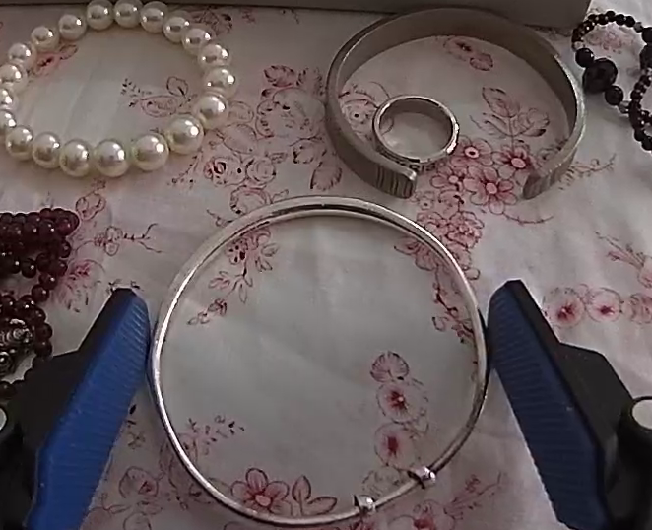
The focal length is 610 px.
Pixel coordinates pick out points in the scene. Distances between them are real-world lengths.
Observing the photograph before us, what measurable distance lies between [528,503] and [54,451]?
0.276 ft

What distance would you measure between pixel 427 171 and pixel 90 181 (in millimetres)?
83

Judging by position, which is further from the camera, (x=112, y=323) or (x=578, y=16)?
(x=578, y=16)

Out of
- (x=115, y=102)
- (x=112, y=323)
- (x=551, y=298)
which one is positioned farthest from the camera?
(x=115, y=102)

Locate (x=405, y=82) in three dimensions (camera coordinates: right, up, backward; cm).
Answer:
(2.1, 4.8, -15.7)

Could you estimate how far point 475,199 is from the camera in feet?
0.456

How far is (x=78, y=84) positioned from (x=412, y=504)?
0.137m

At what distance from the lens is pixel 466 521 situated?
4.22 inches

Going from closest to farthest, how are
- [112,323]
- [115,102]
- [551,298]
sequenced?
[112,323] → [551,298] → [115,102]

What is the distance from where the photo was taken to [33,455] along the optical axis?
0.240 feet

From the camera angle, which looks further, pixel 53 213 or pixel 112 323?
pixel 53 213

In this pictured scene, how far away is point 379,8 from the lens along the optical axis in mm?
163

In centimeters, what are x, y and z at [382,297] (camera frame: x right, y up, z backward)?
(1.2, -0.7, -12.9)

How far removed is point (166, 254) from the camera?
0.133 meters

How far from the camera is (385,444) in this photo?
11.5cm

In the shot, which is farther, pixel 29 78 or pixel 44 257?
pixel 29 78

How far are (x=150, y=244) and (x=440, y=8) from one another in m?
0.101

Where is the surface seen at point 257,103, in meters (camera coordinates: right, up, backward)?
(-0.018, 0.041, -0.153)

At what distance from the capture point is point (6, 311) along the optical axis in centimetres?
12.0

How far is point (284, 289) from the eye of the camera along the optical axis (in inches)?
5.09

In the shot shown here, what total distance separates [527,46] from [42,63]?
0.467ft

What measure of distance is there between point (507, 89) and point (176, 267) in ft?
0.320

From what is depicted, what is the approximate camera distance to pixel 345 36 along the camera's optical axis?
16.3 centimetres
